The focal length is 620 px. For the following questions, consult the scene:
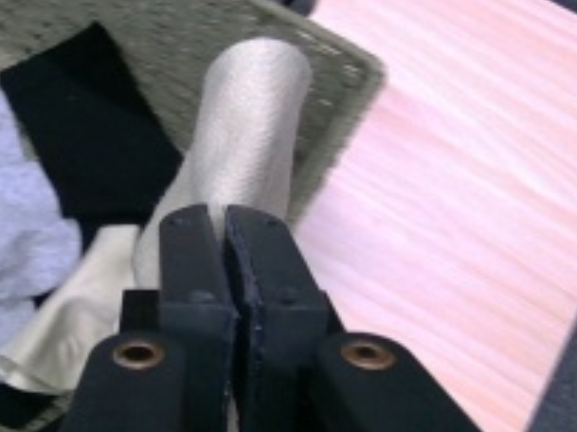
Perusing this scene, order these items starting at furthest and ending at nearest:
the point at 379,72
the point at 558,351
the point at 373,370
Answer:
the point at 558,351, the point at 379,72, the point at 373,370

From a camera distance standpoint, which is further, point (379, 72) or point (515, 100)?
point (515, 100)

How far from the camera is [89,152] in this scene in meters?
0.348

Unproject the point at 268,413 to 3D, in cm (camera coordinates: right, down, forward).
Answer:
(-0.3, 2.6, 8.3)

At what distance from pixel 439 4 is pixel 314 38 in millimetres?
183

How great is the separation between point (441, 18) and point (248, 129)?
327 mm

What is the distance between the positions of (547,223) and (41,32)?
0.329 meters

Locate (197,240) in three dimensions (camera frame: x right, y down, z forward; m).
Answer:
(-0.015, 0.004, 0.102)

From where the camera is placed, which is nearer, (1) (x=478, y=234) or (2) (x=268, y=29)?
(2) (x=268, y=29)

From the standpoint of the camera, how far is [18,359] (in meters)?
0.280

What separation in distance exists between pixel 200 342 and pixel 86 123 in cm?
30.1

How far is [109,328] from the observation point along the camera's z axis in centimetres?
31.0

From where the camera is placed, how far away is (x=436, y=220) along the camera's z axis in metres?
0.394

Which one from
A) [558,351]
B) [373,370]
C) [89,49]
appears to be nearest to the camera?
[373,370]

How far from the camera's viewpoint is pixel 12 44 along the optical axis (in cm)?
35.9

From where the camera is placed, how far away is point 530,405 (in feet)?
1.253

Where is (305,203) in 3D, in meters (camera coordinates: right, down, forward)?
(0.006, -0.005, 0.255)

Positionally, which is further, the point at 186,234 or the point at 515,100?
the point at 515,100

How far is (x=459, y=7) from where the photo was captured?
42.7cm

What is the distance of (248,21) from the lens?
28.1 centimetres

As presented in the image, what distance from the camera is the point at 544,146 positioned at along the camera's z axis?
41.7 cm

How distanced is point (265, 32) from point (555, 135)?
22.0cm
